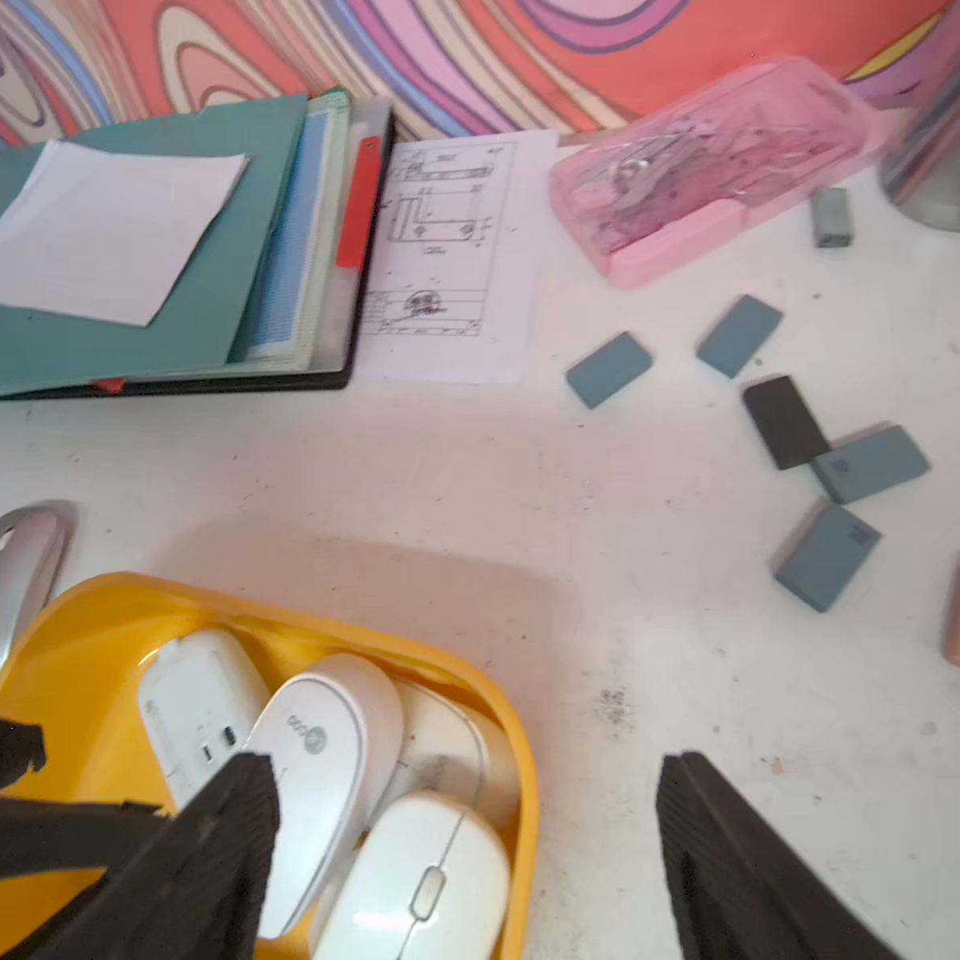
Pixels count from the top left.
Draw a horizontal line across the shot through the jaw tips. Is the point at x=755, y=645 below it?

no

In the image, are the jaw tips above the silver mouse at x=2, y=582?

no

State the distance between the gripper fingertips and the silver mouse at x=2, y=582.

35.9 centimetres

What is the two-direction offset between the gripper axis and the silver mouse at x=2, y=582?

28.3 centimetres left; 10.5 centimetres down

